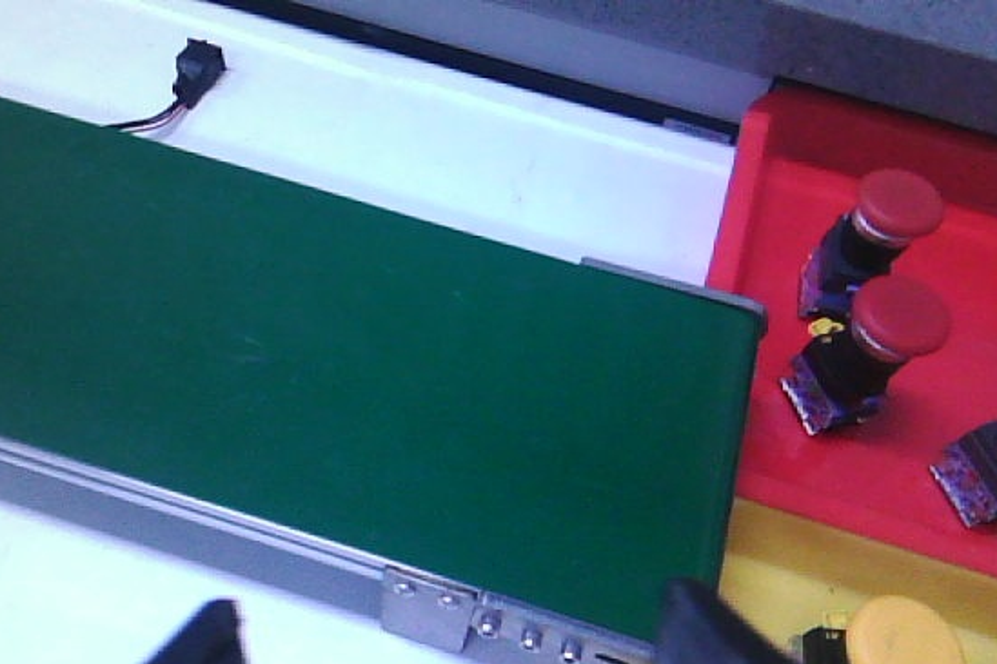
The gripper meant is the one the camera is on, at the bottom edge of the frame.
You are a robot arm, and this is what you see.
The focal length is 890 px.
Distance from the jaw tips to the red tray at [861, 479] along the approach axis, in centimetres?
27.0 centimetres
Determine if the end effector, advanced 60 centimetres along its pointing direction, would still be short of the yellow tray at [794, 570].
no
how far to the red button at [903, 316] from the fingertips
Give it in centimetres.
30.5 centimetres
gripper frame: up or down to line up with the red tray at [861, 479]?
down
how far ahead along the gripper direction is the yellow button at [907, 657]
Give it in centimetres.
14.7 centimetres
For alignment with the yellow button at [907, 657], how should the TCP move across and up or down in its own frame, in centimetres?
right by 14.5 centimetres, then down by 10.4 centimetres
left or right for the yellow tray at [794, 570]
right
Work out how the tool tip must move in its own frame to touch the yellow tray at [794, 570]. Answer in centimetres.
right by 14.3 centimetres, then down by 12.3 centimetres, then forward by 23.4 centimetres
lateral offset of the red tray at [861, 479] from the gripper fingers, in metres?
right by 0.182 metres
